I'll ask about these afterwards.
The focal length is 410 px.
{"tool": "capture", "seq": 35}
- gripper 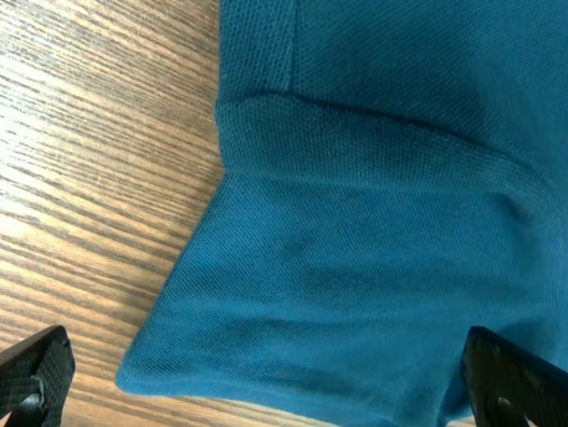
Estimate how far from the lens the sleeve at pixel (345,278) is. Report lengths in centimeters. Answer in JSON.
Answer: {"result_cm": 15.6}
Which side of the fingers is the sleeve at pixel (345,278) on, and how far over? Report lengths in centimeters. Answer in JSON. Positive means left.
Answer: {"left_cm": -2.9}
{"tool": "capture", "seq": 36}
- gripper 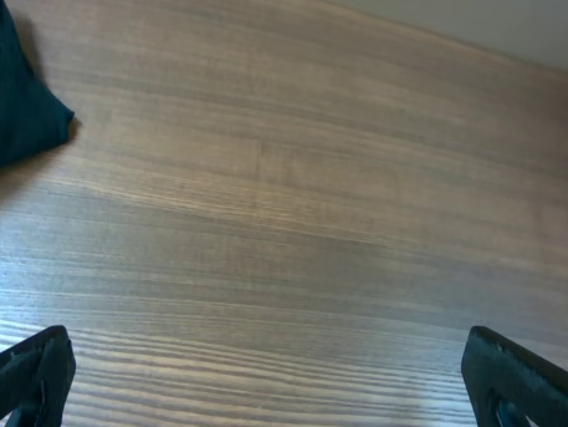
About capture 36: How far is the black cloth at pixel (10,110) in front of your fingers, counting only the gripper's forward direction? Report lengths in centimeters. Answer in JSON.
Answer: {"result_cm": 27.1}
